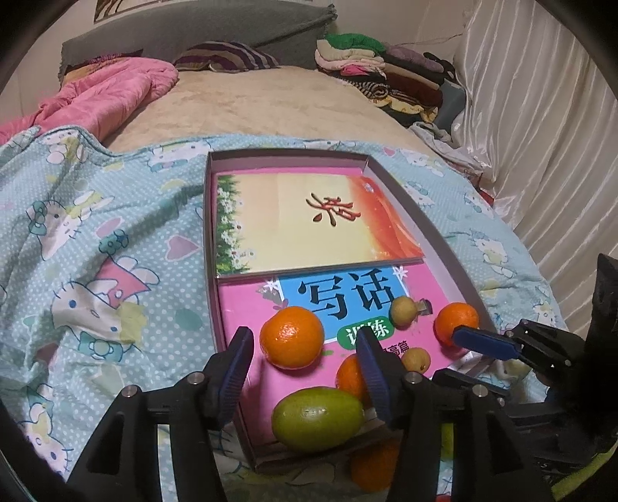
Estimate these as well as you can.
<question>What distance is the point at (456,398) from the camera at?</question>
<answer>Estimated at 67 mm.</answer>
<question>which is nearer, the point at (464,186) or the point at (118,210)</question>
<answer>I'd say the point at (118,210).</answer>
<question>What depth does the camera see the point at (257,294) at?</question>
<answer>It's 178 mm away.</answer>
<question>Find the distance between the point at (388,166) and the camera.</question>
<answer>It's about 366 mm away.</answer>
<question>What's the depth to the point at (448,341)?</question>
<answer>Roughly 170 mm from the viewpoint.</answer>
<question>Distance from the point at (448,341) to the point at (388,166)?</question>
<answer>Somewhere around 311 mm.</answer>
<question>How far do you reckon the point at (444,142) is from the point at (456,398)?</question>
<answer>roughly 1650 mm</answer>
